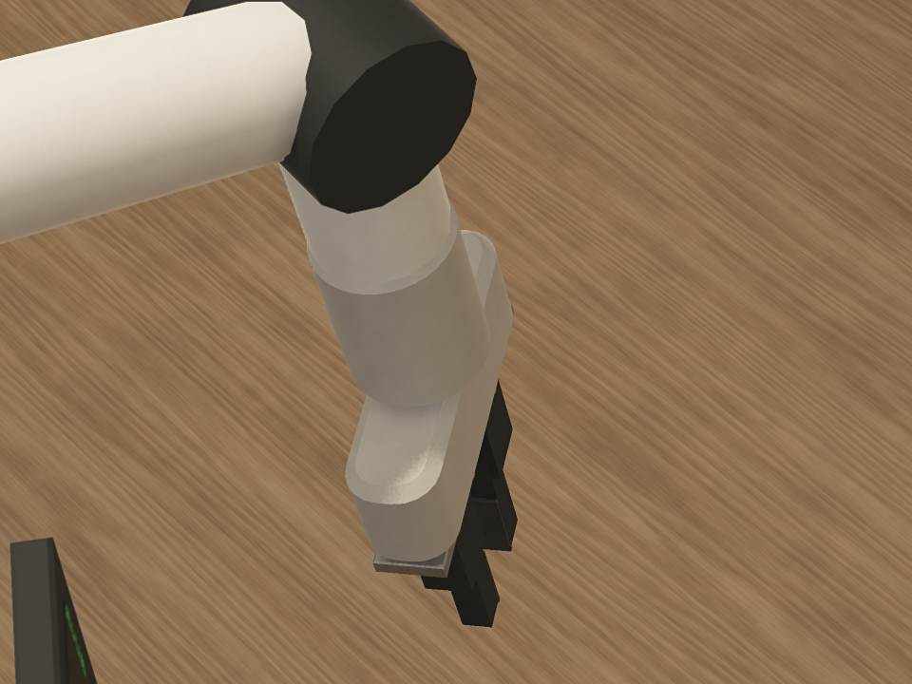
In the depth comparison of point column 428, row 577 and point column 107, row 121, the closer one is point column 107, row 121.
The distance from the camera to point column 522, row 500 comes out to 214 cm.
Point column 425, row 66 is at a depth of 68 cm.
Going straight from point column 815, row 303 to point column 522, row 500 covers 33 cm.
The depth of point column 253, row 173 is 238 cm.
